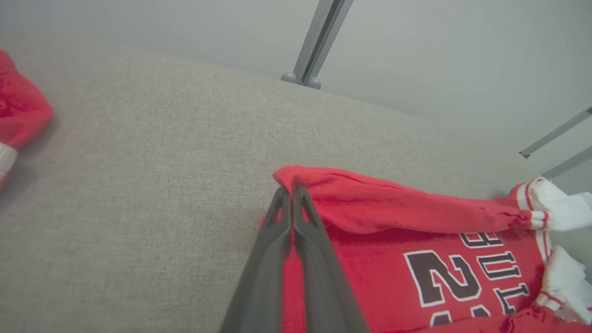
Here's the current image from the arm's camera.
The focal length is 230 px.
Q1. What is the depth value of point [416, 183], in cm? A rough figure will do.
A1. Approximately 27 cm

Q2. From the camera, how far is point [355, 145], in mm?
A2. Approximately 278 mm

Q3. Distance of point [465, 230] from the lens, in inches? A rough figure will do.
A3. Approximately 8 in

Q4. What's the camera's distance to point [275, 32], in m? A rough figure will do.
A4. Approximately 0.52 m

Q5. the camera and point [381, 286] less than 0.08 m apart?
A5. No

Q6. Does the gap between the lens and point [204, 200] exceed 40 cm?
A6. No

